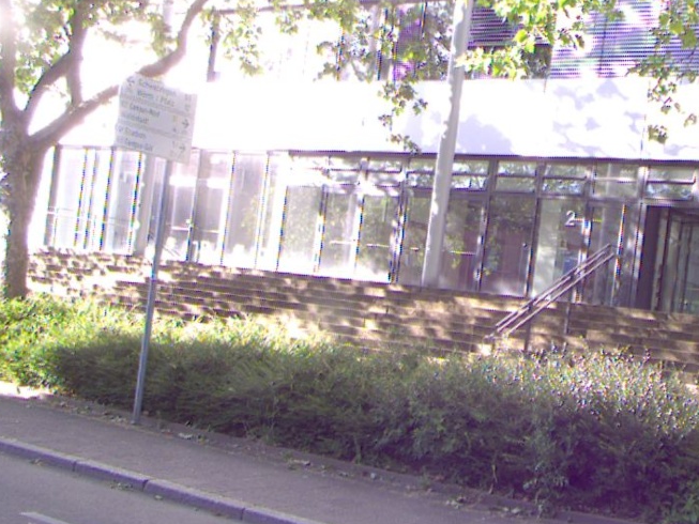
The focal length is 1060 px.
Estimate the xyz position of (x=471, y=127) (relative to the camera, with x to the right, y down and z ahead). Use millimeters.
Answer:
(2900, -3018, 24814)

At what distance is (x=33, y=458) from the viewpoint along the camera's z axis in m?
9.62

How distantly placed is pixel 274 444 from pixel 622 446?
3.74 meters

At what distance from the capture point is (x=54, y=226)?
113 feet

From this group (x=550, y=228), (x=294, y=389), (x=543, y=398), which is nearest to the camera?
(x=543, y=398)

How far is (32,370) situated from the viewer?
42.6 ft

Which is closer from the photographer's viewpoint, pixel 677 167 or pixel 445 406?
pixel 445 406

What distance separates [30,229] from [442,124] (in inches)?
345

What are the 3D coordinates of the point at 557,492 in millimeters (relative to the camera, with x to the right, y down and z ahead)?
(1770, 1882, 8759)

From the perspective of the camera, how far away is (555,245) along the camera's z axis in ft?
79.2

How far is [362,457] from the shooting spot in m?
10.0

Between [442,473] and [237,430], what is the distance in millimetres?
2610

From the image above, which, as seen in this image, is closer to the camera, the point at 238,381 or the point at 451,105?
the point at 238,381

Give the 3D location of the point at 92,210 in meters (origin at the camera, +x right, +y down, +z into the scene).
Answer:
(-7.70, -1.48, 33.11)

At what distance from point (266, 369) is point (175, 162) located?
7.71 feet

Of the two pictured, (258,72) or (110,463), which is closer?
(110,463)

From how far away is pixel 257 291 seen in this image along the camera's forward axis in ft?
70.6

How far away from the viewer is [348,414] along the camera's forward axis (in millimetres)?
10191

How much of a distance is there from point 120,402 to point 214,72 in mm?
19672

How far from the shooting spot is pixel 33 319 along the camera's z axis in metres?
14.1

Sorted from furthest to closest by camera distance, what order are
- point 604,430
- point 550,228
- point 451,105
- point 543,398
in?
point 550,228
point 451,105
point 543,398
point 604,430

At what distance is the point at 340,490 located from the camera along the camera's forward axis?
29.9 feet

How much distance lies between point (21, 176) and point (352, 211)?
17.9m
